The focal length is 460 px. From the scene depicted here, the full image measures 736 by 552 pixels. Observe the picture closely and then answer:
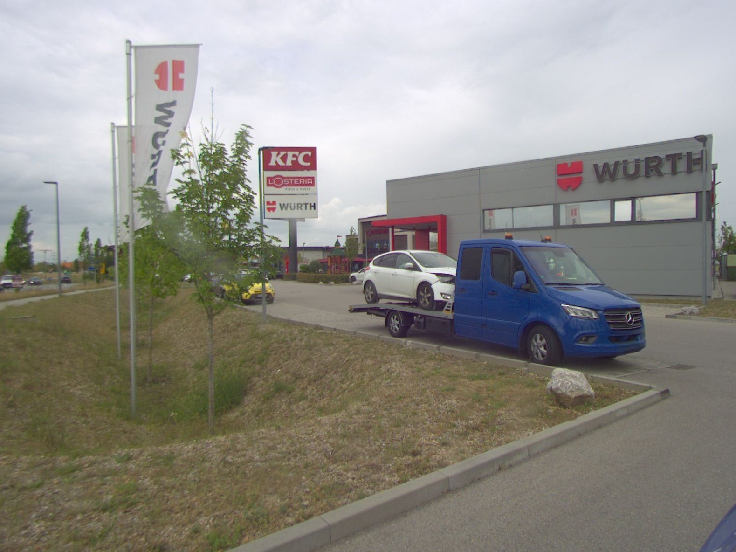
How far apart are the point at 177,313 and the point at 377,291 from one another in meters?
17.8

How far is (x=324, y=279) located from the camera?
5325 cm

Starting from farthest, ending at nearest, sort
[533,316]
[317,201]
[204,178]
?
[317,201] → [204,178] → [533,316]

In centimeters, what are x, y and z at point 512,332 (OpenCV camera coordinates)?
(263, 98, 838)

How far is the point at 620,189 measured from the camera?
67.7 feet

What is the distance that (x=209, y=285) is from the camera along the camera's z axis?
795cm

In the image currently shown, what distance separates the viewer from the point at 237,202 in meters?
8.31

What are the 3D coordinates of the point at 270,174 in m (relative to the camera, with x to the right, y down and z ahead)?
(-14.56, -14.69, 69.62)

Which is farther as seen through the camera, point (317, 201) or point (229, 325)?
point (317, 201)

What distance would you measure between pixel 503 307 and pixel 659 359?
2.94 m

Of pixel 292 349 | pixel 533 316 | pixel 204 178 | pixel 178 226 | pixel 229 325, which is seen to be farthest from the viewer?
pixel 229 325

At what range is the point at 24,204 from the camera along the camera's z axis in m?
36.1

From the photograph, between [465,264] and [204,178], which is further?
[465,264]

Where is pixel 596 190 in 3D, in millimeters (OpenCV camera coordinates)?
(10667, -3814, 21266)

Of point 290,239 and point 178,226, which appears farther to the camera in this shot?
point 290,239

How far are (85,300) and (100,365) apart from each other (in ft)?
67.5

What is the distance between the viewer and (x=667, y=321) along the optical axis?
41.1 feet

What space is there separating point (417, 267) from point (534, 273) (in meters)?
3.64

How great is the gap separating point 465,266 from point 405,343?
2.18 m

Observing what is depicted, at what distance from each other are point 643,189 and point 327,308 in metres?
14.8

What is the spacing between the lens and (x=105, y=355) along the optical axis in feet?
52.5

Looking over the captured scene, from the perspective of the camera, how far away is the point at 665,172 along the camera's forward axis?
64.1 feet

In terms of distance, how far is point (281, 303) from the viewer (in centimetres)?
2339
